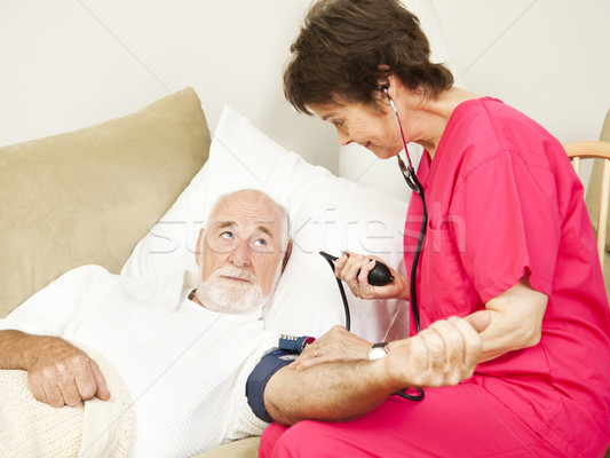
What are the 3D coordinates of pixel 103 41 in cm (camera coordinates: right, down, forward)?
(-65, -61, 185)

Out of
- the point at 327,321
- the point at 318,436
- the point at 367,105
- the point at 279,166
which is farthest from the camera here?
the point at 279,166

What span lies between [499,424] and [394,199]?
2.58ft

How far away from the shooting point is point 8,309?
134cm

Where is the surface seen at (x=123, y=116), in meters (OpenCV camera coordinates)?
(-0.59, -0.36, 1.84)

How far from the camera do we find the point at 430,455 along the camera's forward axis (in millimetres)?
871

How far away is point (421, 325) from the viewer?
45.3 inches

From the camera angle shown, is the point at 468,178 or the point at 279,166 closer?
the point at 468,178

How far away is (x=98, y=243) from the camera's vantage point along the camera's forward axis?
1516mm

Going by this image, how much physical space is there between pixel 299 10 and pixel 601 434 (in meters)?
1.68

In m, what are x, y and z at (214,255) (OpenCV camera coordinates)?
(-0.24, 0.07, 1.49)

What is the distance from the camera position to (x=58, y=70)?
1799 millimetres

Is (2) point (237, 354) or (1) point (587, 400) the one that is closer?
(1) point (587, 400)

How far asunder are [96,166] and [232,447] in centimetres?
85

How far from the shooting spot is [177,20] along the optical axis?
1.95m

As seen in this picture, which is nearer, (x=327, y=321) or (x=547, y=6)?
(x=327, y=321)

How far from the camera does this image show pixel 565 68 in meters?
1.86

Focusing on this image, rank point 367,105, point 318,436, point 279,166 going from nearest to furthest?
point 318,436 < point 367,105 < point 279,166

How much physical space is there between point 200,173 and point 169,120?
0.19m

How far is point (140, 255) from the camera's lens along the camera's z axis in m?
1.59

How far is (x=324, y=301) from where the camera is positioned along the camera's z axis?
141 cm

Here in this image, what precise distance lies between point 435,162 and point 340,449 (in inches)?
22.3

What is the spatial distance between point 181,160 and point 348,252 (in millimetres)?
695
